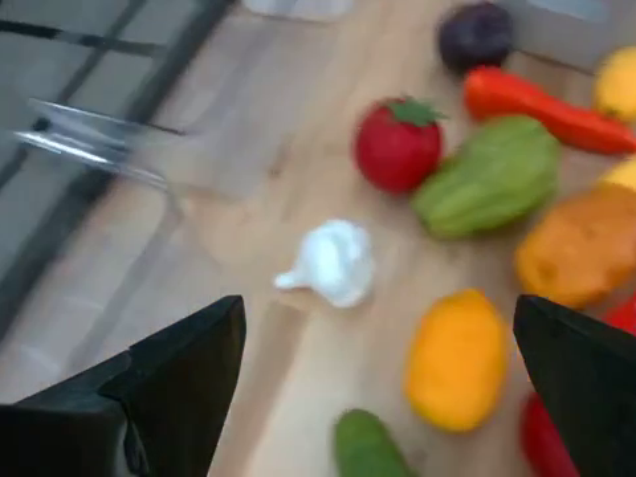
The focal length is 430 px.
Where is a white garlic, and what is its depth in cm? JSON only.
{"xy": [334, 260], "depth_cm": 26.8}
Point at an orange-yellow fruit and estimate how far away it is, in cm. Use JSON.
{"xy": [456, 361], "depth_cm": 22.9}
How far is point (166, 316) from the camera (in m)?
0.321
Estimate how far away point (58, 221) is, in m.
0.360
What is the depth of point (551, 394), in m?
0.091
